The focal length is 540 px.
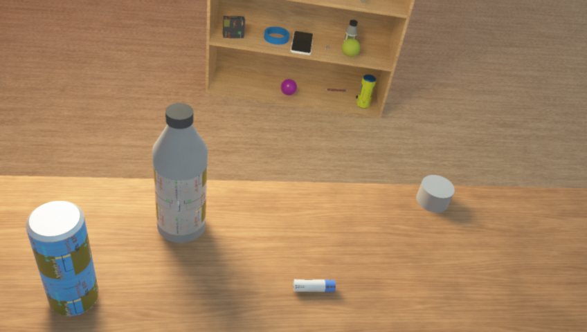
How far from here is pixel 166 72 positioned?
2.24 metres

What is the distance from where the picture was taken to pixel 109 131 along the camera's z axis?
1924mm

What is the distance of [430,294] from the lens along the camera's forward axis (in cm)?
68.1

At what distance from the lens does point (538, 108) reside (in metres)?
2.40

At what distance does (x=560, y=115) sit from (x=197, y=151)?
2187 millimetres

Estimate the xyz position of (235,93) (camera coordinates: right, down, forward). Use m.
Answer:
(-0.234, -0.293, 2.178)

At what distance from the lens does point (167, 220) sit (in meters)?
0.67

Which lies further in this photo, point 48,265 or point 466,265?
point 466,265

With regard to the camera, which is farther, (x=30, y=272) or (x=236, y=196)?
(x=236, y=196)

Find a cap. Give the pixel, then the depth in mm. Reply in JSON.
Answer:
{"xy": [435, 194], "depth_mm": 774}

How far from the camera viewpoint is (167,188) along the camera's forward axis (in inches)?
24.76

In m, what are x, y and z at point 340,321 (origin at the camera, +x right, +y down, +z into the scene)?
(0.055, 0.182, 0.636)

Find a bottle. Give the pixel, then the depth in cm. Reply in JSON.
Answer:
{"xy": [180, 177], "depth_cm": 61.5}

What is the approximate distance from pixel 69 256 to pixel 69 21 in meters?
2.20

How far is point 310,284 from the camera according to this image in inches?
25.68

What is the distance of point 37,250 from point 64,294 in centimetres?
6.9

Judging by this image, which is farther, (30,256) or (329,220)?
(329,220)

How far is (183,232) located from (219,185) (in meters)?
0.12

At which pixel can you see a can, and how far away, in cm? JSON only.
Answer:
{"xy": [63, 256], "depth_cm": 52.8}

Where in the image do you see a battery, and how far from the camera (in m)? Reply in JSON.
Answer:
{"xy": [313, 286], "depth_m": 0.652}

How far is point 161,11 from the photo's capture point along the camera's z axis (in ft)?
8.61
